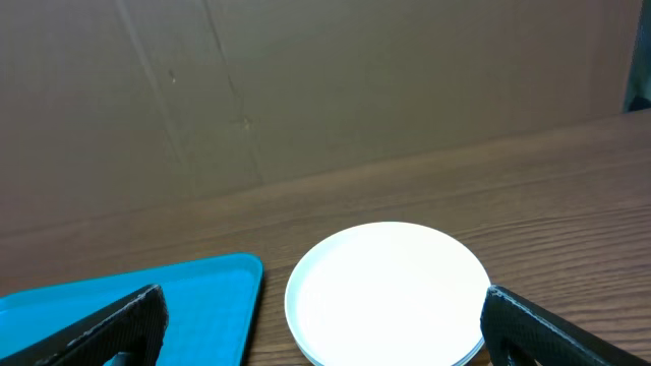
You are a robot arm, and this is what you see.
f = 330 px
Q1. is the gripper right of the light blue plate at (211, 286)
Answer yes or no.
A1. yes

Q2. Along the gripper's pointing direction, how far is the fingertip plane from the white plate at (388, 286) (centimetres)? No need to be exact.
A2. around 19 cm

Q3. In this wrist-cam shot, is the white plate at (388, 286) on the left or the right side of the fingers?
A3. right

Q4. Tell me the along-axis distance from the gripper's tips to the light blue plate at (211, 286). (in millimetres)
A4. around 242 mm

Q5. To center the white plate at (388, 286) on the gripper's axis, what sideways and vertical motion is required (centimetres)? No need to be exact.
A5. right: 7 cm and down: 16 cm

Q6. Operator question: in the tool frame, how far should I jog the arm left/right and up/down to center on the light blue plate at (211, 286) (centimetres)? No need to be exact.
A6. left: 14 cm and down: 21 cm

